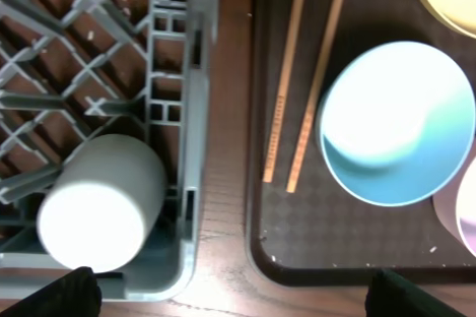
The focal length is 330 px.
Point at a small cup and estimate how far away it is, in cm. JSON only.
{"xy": [103, 202], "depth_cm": 17.4}
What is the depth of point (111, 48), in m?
0.244
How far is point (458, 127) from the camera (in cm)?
25.2
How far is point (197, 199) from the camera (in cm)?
18.4
